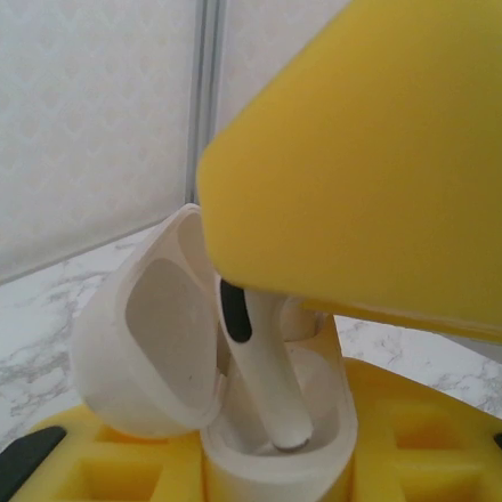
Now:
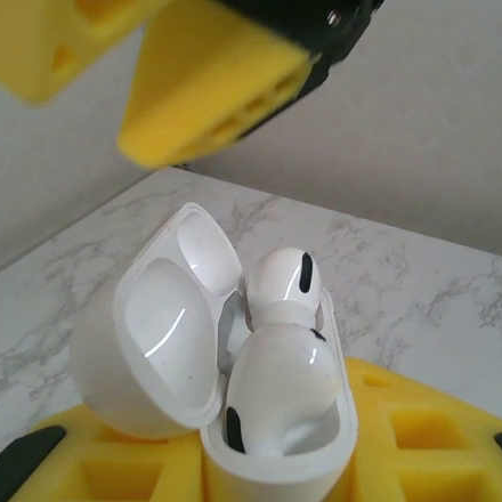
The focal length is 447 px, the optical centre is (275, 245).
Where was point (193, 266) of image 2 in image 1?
moved
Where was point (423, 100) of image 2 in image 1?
hidden
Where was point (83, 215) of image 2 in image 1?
[98, 245]
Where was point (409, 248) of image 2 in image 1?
[404, 335]
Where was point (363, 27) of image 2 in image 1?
moved
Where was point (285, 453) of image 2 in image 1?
moved
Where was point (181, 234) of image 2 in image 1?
moved
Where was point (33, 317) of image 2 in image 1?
[30, 333]
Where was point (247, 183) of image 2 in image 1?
hidden
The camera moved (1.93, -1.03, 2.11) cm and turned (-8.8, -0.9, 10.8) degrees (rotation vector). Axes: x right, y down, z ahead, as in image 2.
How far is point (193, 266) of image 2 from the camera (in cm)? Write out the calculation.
Same point in image 1: it moved, so can't triangulate
Depth by eye ≈ 8.1 cm
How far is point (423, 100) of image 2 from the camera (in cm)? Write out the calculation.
Same point in image 1: hidden, so can't triangulate
Depth by eye ≈ 59.9 cm
